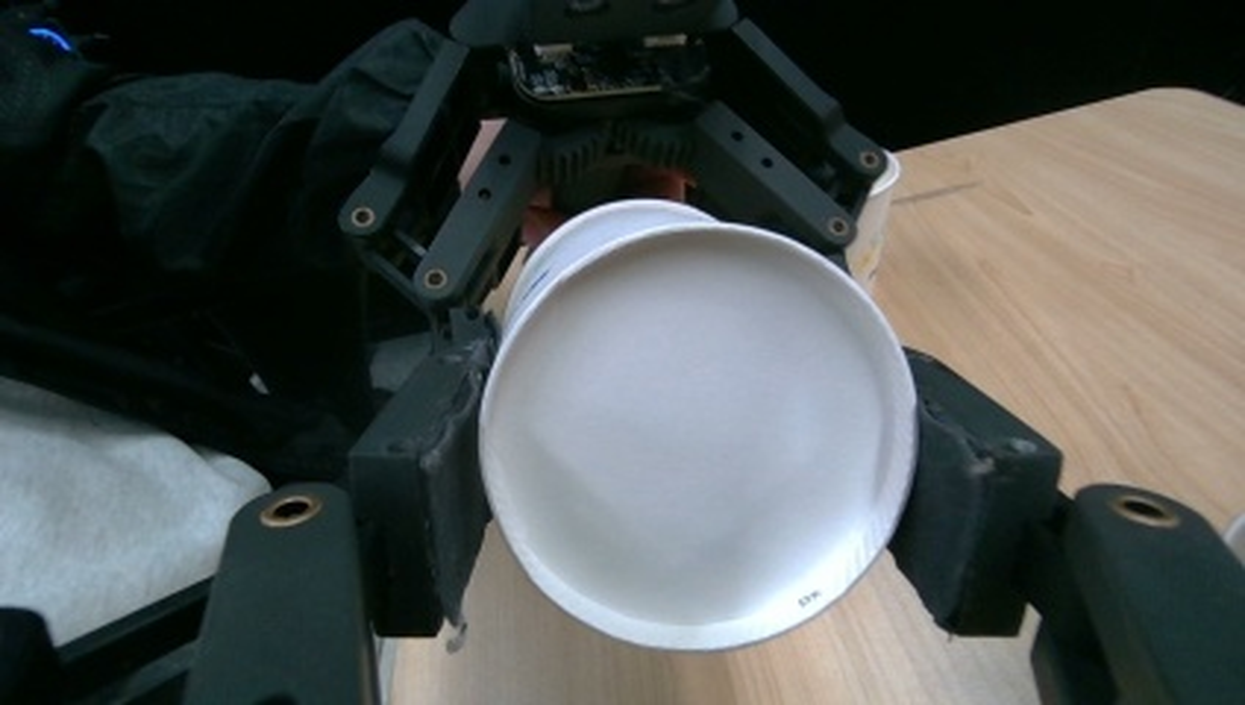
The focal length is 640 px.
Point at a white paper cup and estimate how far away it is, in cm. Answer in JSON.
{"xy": [697, 415], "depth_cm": 8.2}
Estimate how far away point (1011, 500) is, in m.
0.071
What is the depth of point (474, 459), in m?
0.081
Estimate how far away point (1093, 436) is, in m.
0.281
